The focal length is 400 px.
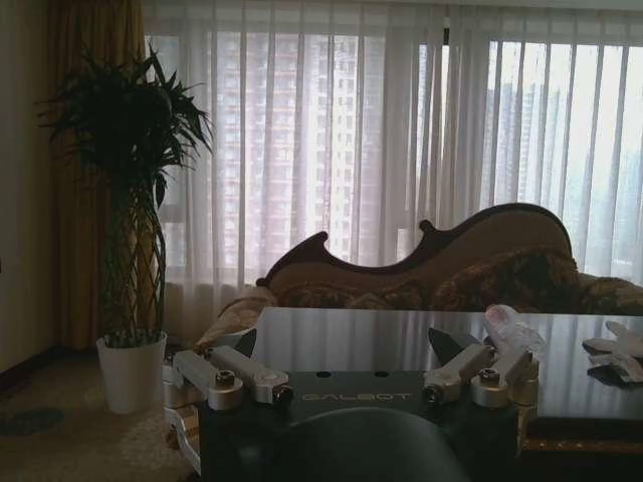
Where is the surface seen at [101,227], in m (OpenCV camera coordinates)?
(-1.392, -0.122, 2.490)

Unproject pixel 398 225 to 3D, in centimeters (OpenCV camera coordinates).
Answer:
(51.2, -14.4, 267.8)

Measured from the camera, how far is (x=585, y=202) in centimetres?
268.8

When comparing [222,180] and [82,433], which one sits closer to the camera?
[82,433]

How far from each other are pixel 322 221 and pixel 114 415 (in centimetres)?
160.0

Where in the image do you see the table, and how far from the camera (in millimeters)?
[402, 337], 683 millimeters

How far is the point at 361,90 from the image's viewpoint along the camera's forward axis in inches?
101.69

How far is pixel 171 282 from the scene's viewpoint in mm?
2671

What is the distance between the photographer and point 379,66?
257.2 centimetres

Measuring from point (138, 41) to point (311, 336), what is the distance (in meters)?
2.505

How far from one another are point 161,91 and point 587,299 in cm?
206.8

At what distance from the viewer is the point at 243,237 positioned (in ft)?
8.690

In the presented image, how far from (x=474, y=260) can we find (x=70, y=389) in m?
2.269

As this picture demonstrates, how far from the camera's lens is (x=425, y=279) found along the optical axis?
1986mm

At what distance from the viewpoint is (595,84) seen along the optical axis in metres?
2.628

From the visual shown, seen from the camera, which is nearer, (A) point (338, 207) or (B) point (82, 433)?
(B) point (82, 433)

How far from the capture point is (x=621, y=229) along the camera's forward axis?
2709mm

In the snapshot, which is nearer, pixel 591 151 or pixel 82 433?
pixel 82 433
